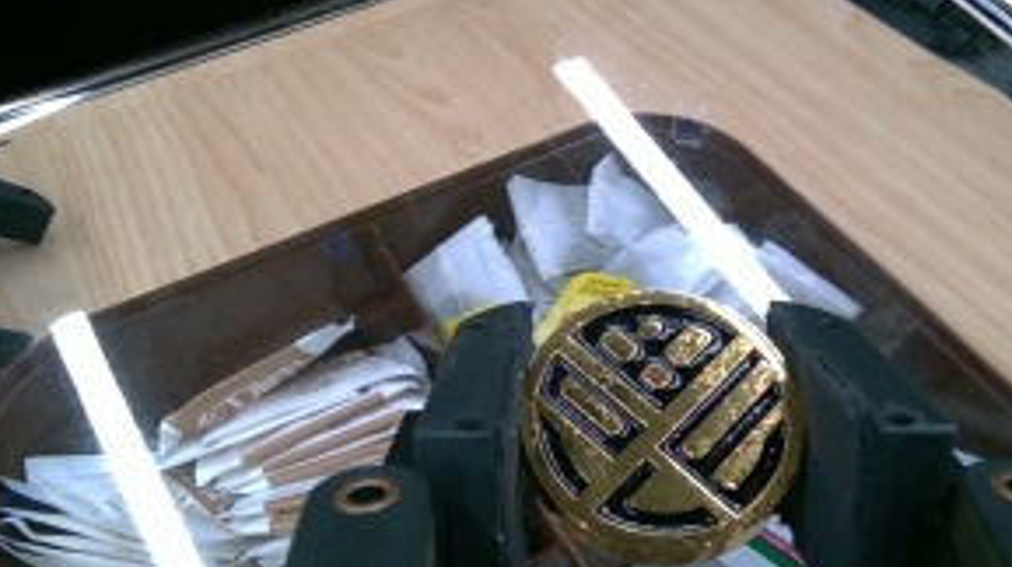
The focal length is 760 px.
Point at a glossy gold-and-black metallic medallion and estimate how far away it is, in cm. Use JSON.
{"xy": [660, 425], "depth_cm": 8.7}
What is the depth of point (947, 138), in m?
0.377
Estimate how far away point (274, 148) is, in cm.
36.2
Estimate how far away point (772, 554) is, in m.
0.200
